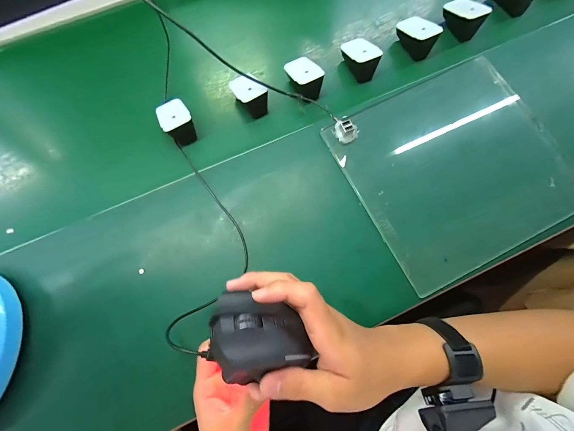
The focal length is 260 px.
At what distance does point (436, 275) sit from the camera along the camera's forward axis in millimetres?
350

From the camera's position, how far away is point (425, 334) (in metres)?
0.261

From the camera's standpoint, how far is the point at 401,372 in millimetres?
229

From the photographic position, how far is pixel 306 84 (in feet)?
1.321

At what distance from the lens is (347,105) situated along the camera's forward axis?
0.495 meters

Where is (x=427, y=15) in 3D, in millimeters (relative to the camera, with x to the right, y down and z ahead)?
(251, -357, 471)

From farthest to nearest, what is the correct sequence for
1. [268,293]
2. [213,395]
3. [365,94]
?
[365,94] → [213,395] → [268,293]

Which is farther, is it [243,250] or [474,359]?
[243,250]

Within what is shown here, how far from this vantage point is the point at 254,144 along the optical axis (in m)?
0.435

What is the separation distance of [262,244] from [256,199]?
2.61 inches

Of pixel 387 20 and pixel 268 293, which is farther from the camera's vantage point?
pixel 387 20

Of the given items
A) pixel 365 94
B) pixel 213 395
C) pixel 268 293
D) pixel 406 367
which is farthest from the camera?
pixel 365 94

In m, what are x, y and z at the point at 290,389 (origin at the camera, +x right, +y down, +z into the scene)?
(0.002, 0.132, 0.200)

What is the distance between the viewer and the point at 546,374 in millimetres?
264

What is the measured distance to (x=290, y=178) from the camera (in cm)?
38.2

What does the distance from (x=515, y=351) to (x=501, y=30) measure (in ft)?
1.829

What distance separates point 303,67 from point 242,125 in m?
0.132

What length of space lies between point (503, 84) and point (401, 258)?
32.1 centimetres

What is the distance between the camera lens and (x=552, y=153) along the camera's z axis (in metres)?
0.381

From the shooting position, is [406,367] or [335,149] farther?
[335,149]

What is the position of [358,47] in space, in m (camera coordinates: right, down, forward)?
(0.113, -0.266, 0.421)

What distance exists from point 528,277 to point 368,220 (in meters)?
0.393

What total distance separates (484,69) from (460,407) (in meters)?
0.475
